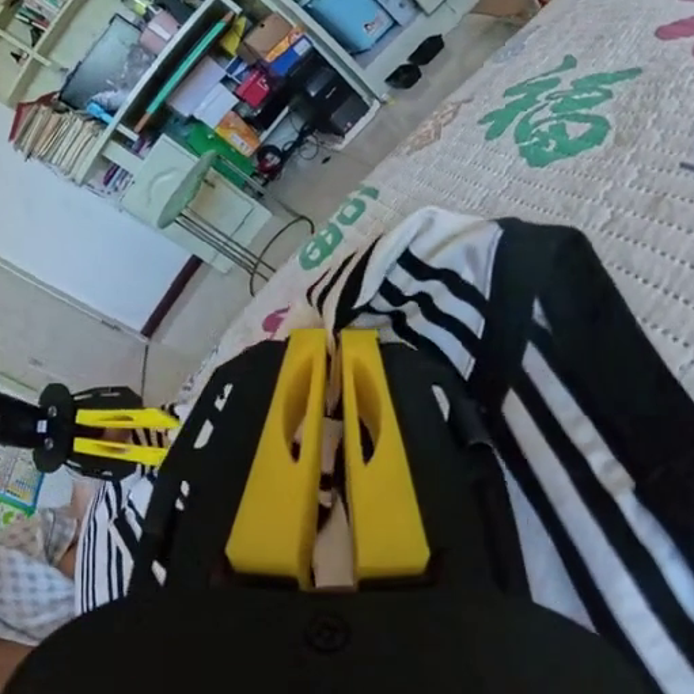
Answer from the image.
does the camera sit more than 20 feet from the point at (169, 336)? no
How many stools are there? There is one stool.
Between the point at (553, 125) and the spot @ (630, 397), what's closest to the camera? the spot @ (630, 397)
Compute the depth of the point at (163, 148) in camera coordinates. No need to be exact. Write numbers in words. five feet
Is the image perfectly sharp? No, it looks somewhat soft and blurry.
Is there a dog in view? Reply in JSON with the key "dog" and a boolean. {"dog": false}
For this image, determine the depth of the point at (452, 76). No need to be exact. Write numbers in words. four feet
